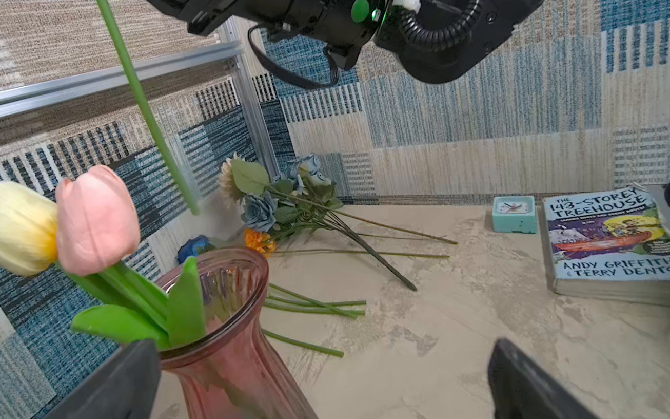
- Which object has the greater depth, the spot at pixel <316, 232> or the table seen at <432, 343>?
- the spot at pixel <316, 232>
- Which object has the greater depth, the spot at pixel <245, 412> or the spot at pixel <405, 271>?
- the spot at pixel <405, 271>
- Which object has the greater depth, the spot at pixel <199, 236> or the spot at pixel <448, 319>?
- the spot at pixel <199, 236>
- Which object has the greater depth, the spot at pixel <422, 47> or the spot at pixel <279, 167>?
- the spot at pixel <279, 167>
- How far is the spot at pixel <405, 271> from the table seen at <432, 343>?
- 5.2 in
